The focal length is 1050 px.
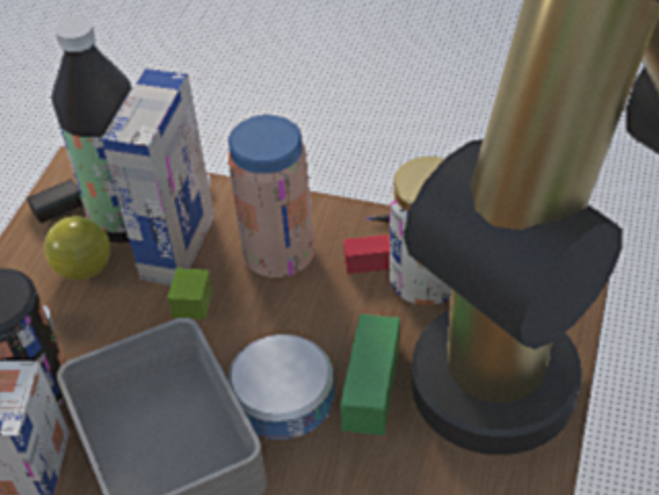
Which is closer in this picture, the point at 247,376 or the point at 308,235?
the point at 247,376

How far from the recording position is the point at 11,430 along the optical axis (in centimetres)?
74.2

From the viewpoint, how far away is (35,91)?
2.21 meters

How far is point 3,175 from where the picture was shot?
2043mm

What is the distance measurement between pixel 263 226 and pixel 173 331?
0.390 ft

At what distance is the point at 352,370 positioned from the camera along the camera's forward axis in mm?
834

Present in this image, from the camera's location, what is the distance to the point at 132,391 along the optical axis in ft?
2.87

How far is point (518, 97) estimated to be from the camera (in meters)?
0.64

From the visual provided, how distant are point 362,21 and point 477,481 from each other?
1.68 metres

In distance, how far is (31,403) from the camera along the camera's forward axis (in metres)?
0.77

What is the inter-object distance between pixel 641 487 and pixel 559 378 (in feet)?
2.60

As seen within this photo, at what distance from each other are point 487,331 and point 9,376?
35.0 cm

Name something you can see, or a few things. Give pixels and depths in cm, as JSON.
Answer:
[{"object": "plug", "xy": [56, 202], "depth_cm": 100.9}, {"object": "block", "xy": [370, 374], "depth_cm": 83.0}, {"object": "bin", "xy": [163, 432], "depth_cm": 84.5}]

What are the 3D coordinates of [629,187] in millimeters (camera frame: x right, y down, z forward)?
(561, -112, 1948)

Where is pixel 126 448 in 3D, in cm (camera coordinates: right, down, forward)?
(-16.1, 16.0, 83.6)

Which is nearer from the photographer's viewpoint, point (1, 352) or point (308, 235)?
point (1, 352)

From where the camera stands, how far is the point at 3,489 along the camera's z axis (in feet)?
2.61
